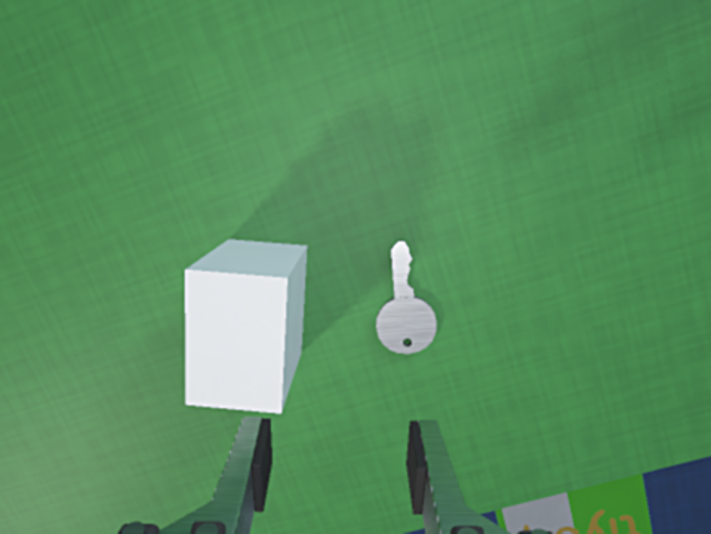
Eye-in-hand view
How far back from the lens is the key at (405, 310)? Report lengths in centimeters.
21.7
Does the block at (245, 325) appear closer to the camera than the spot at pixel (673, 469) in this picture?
yes
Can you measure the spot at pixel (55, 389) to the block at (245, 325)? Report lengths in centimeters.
12.9
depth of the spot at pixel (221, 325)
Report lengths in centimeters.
16.9
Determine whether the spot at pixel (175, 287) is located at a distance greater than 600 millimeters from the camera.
no
